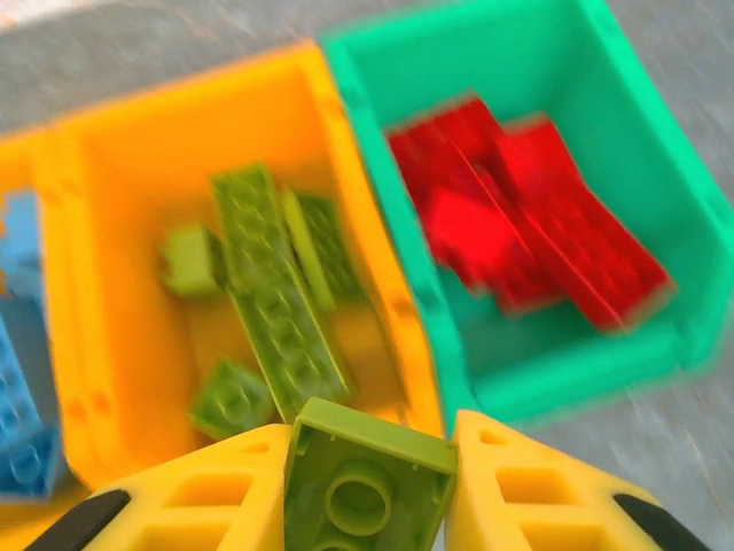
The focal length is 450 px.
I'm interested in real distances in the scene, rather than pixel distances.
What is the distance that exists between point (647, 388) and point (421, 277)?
14.6 cm

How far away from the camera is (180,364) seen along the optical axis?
21.7 cm

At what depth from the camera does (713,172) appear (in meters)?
0.25

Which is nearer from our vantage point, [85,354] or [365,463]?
[365,463]

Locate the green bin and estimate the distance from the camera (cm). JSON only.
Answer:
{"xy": [505, 52], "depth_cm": 21.9}

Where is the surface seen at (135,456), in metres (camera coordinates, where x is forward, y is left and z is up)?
(0.160, 0.081, -0.064)

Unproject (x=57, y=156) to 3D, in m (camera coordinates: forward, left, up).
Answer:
(0.186, 0.126, 0.050)

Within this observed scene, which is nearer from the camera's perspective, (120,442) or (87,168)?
(120,442)

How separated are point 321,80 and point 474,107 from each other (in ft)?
0.30

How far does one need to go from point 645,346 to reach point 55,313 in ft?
0.76

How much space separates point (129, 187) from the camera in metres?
0.22

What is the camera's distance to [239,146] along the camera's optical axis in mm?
227

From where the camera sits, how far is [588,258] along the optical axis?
19.2 centimetres

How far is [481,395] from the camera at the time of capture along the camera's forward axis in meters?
0.18

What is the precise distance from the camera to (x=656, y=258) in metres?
0.19

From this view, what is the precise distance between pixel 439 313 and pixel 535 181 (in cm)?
10.0

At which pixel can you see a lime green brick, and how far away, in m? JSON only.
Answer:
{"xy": [365, 494], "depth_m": 0.081}

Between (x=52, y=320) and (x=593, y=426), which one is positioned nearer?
(x=52, y=320)

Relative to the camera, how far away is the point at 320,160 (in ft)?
0.84
